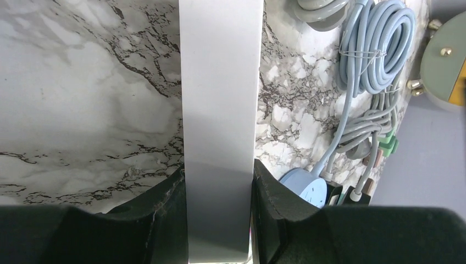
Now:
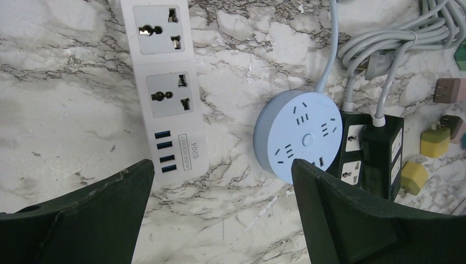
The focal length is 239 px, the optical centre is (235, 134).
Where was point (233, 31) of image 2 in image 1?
[279, 123]
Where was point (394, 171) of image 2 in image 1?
hidden
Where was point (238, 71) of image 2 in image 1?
[273, 160]
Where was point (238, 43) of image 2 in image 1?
[280, 134]
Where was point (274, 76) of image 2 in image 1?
[293, 161]
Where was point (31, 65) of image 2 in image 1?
[74, 186]
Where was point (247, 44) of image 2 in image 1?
[285, 134]
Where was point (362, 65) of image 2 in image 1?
[345, 148]
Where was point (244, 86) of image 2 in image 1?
[273, 173]
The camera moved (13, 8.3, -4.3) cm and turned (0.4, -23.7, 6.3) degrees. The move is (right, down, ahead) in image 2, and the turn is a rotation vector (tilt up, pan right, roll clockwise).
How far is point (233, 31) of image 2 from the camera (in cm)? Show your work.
Same point in image 1: (279, 123)
Lens distortion: small
With the camera's turn undone = (279, 123) rotated by (-0.4, 23.7, -6.3) degrees = (395, 111)
Disparity in x = 395 - 233 = 162 px
Pixels from centre = 395 - 235 = 160 px
Depth = (focal length × move right - pixels from centre × move ahead) / disparity = (239 × 13 - 160 × (-4.3)) / 162 = (3107 - (-688)) / 162 = 3795 / 162 = 23.4 cm
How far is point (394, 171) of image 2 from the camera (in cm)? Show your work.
Same point in image 1: hidden, so can't triangulate
Depth ≈ 31.7 cm
